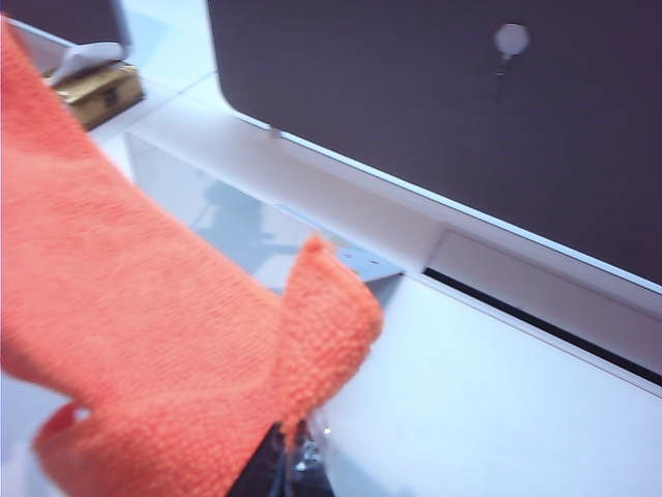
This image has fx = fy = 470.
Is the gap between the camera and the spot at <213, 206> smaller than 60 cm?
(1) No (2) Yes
(2)

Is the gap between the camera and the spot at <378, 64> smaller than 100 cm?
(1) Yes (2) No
(1)

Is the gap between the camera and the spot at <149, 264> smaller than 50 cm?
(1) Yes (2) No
(1)

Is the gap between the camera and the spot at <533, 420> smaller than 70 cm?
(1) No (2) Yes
(2)

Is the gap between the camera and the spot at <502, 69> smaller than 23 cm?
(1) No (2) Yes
(1)

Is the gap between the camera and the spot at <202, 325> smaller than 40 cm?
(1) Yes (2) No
(1)

